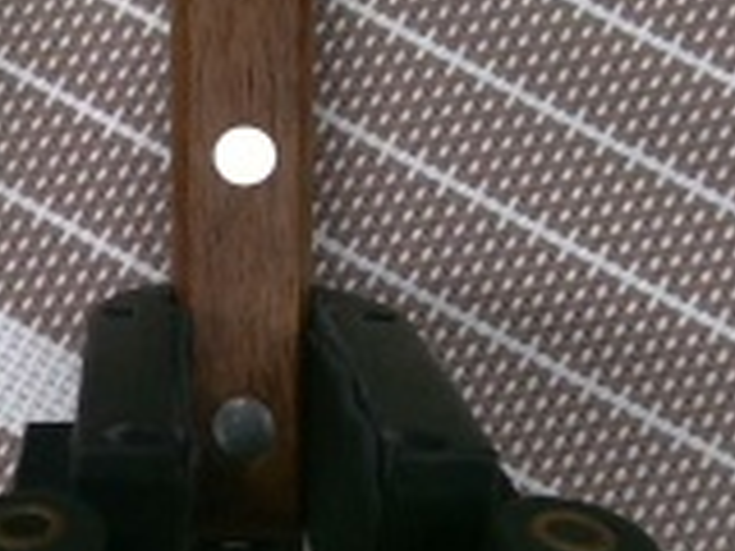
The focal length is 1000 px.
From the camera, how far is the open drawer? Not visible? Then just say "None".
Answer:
None
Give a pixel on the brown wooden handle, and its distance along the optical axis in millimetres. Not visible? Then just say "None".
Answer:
241,39, 87 mm
